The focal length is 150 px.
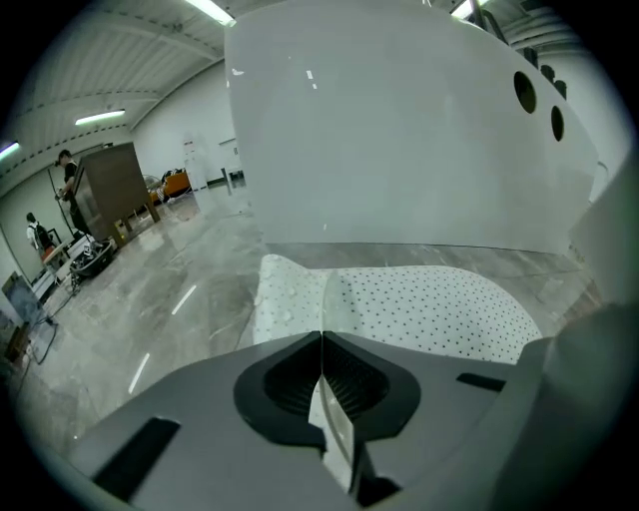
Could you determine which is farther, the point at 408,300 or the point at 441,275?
the point at 441,275

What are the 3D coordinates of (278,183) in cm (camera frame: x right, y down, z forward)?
(-8.8, -16.1, 29.7)

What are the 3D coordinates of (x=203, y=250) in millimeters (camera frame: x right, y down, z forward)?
(-371, -27, 414)

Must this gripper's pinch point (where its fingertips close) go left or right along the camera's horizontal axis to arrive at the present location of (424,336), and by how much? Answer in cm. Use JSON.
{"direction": "right", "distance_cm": 11.9}

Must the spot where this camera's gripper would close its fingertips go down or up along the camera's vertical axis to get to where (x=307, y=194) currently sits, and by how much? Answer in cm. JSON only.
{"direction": "up", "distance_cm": 19.0}

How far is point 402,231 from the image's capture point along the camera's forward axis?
1.074 ft

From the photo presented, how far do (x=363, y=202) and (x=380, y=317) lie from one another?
0.233 meters

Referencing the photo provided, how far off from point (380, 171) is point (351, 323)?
27.5 cm

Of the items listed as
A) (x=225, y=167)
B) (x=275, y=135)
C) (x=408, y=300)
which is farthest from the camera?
(x=225, y=167)

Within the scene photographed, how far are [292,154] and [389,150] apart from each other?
186 mm

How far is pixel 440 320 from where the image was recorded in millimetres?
156

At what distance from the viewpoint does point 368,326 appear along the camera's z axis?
0.161 meters

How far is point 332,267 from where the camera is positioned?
0.987ft

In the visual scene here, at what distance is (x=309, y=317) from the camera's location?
0.540 ft

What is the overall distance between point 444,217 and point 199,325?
55.1 cm

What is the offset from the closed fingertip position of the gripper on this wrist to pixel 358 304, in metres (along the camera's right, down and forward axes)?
(0.042, 0.006, 0.074)

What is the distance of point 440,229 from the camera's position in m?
0.307

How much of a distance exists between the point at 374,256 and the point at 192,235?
70.5 cm

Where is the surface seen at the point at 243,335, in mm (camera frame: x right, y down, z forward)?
(-114, 116, 198)

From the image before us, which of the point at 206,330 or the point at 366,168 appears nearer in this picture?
the point at 206,330

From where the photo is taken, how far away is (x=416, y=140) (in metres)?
0.208

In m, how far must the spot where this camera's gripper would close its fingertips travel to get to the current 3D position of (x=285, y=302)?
0.080

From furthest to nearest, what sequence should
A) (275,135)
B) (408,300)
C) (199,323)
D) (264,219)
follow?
1. (264,219)
2. (275,135)
3. (199,323)
4. (408,300)

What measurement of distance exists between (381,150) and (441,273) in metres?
0.261

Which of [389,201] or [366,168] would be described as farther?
[389,201]

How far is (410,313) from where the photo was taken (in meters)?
0.167

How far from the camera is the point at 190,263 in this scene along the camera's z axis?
35.8 cm
